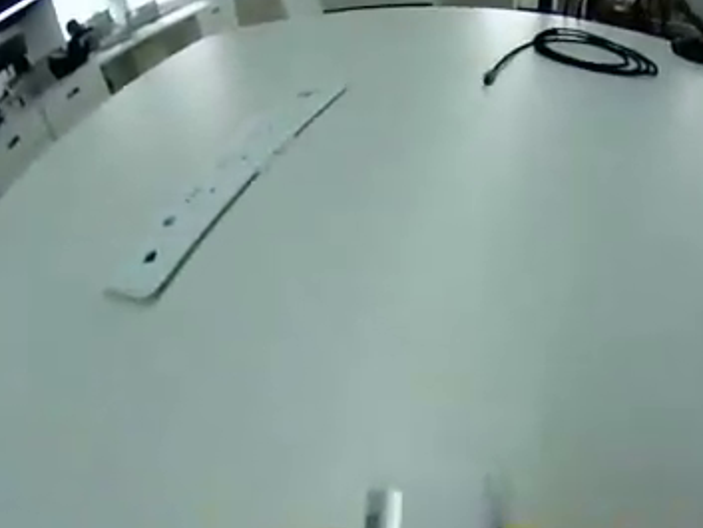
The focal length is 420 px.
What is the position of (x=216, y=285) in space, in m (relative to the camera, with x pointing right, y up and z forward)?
(-0.077, -0.010, 0.230)

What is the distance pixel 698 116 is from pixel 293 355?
432 millimetres

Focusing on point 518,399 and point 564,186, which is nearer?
point 518,399

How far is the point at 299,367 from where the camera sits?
0.18m

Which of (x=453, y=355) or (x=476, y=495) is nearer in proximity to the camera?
(x=476, y=495)

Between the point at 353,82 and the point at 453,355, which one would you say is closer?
the point at 453,355

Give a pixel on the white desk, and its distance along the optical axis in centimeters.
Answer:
(570, 319), 16.8 centimeters

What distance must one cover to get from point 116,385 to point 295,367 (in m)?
0.11

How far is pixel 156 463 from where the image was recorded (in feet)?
0.52

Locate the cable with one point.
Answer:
(590, 52)

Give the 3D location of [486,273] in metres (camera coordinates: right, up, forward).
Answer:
(0.065, -0.004, 0.196)

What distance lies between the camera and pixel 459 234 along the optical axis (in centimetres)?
21.9

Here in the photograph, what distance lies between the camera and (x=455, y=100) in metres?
0.34

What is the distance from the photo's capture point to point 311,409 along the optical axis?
0.16 meters

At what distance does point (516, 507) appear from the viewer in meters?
0.12

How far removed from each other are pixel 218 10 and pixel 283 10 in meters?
1.24

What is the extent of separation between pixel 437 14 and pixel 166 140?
19.46 inches

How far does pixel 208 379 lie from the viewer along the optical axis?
0.19 m

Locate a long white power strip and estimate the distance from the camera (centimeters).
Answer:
(228,186), 30.5 centimeters

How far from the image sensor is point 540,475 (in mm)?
124
